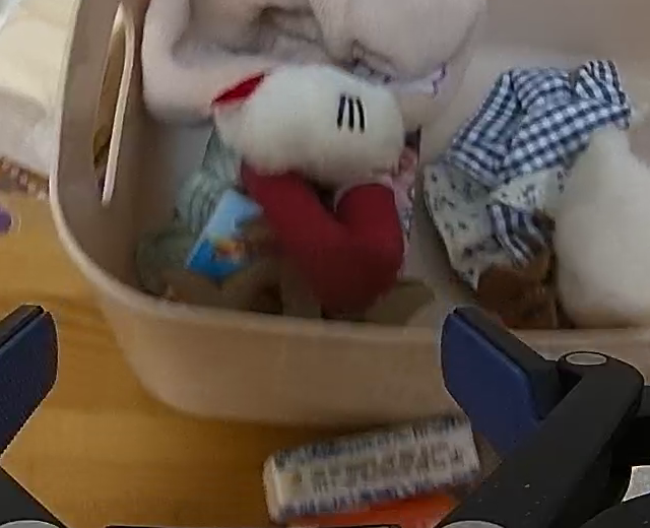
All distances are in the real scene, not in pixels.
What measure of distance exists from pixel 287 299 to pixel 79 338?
0.105 meters

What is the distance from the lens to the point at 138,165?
28.8 centimetres

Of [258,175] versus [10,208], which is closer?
[258,175]

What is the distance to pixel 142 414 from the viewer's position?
0.900 feet

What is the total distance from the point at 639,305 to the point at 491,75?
0.180m

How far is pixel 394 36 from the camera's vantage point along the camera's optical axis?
0.912 ft

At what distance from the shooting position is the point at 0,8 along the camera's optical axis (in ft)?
0.876

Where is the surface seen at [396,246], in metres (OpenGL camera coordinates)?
(0.018, 0.004, -0.194)

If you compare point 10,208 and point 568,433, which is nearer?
point 568,433

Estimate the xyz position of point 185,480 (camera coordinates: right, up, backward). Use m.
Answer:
(-0.049, -0.080, -0.265)

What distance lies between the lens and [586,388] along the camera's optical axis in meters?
0.096

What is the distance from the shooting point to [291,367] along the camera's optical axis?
19.5 centimetres

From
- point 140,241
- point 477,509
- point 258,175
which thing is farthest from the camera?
point 140,241

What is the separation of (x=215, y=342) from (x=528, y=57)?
256 mm

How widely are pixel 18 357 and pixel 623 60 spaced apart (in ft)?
1.143

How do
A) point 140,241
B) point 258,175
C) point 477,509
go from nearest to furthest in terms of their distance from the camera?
point 477,509
point 258,175
point 140,241

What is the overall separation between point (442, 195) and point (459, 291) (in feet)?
0.144

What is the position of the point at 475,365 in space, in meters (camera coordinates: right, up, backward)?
(0.024, -0.017, -0.121)

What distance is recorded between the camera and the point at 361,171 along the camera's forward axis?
21.5 centimetres

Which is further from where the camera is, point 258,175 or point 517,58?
point 517,58

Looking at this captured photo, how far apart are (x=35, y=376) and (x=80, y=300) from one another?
0.591 feet

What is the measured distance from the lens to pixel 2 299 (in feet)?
0.945

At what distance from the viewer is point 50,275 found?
29.5 cm
